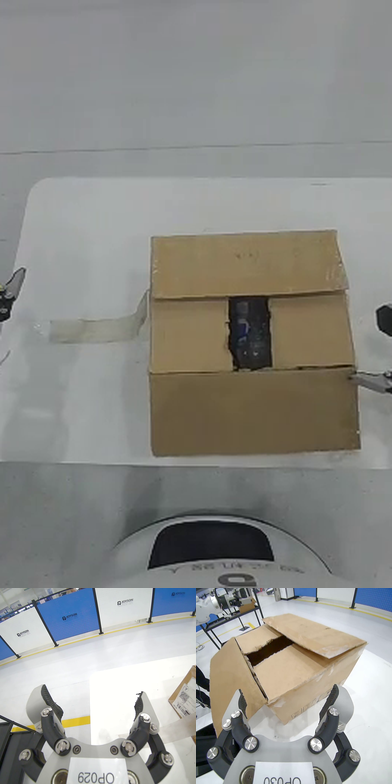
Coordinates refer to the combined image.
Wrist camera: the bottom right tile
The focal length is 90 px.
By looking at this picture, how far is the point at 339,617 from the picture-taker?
199.4 centimetres

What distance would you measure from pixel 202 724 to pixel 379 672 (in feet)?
6.212

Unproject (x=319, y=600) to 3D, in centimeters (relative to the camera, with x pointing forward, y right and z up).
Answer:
(284.5, 87.8, 288.8)

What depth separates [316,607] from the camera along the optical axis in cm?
252.7

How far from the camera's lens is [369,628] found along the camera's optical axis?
1.609 meters

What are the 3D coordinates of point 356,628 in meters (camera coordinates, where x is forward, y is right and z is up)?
(1.664, 1.201, 1.099)

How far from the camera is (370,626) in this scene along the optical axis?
1.657 m

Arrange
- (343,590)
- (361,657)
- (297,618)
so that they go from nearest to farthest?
(297,618)
(361,657)
(343,590)

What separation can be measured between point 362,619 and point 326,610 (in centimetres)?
96.3

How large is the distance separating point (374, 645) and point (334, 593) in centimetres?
233.4

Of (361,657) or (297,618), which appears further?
(361,657)

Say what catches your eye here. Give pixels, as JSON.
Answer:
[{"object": "box", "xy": [303, 665]}]

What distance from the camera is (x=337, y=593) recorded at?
7.710ft

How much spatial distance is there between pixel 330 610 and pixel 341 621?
2.365ft

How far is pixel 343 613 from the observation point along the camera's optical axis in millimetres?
2122

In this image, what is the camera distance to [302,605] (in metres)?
2.732

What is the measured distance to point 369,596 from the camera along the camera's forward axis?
6.078ft
